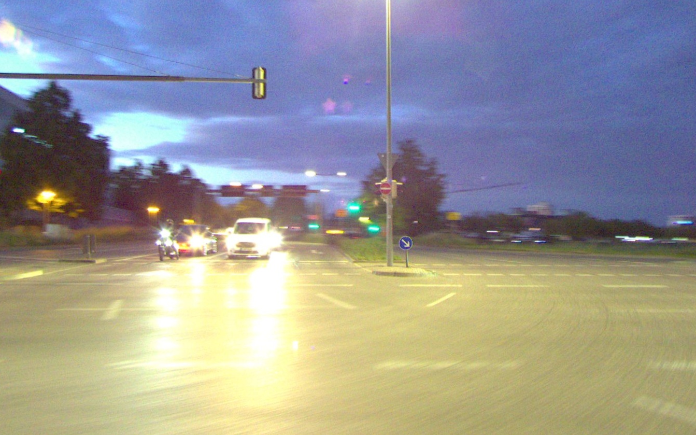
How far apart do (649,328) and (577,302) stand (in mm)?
2406

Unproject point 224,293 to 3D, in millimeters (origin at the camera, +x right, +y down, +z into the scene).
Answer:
(-2720, 1605, 11107)

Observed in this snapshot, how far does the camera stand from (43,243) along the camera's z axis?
95.4 feet

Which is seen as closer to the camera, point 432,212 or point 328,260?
point 328,260

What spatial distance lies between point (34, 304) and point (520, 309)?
898cm

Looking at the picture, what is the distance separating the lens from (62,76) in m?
15.1

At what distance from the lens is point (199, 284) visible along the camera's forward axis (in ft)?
41.2

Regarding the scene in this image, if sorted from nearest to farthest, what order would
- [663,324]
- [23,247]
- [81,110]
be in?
[663,324], [23,247], [81,110]

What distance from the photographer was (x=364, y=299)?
34.3 feet

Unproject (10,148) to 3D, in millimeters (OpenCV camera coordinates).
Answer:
(-25921, -5056, 38085)

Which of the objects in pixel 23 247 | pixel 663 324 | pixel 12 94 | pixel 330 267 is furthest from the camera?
pixel 12 94

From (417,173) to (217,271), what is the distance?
137 feet

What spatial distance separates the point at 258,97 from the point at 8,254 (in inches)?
616

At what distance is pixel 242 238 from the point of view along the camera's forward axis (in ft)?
72.8

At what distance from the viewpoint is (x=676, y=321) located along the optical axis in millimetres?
8434

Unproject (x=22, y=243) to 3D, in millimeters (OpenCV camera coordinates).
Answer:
(-18088, 1383, 27660)

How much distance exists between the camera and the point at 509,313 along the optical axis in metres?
8.98

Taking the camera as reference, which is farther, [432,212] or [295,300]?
[432,212]

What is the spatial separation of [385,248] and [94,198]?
31145 mm

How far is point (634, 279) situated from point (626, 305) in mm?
5581

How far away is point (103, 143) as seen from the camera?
43137 millimetres

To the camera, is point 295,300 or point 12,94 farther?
point 12,94

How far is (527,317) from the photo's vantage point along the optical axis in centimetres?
869
